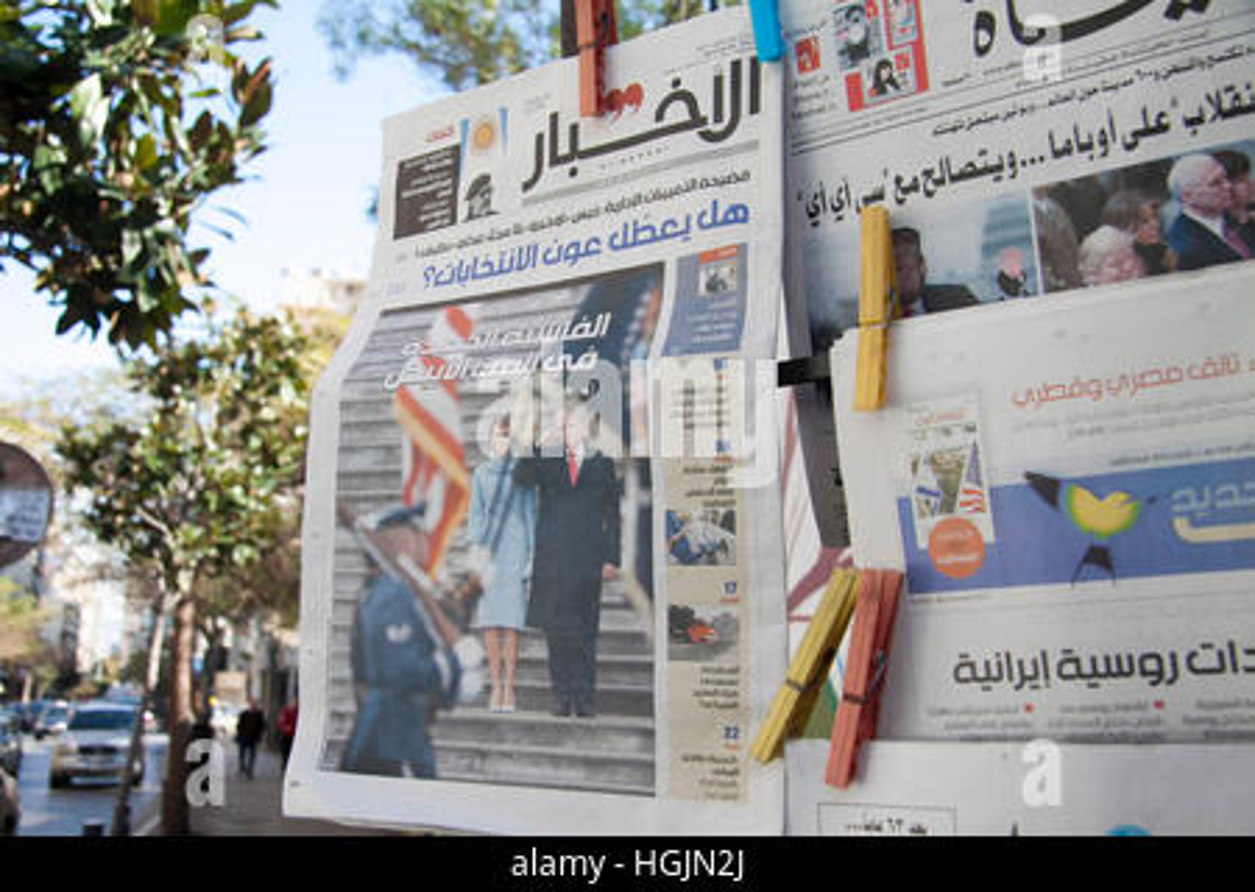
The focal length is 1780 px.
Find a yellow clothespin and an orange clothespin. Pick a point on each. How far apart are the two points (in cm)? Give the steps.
Yellow clothespin: pixel (874, 308), depth: about 62.0 cm
Orange clothespin: pixel (863, 673), depth: about 59.3 cm
Difference across the image: about 12.4 cm
Depth difference = 62.0 - 59.3 = 2.7 cm
Distance = sqrt(difference across the image^2 + depth difference^2) = sqrt(12.4^2 + 2.7^2) = 12.7 cm
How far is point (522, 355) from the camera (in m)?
0.70
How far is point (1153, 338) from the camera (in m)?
0.57
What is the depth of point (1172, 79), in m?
0.60
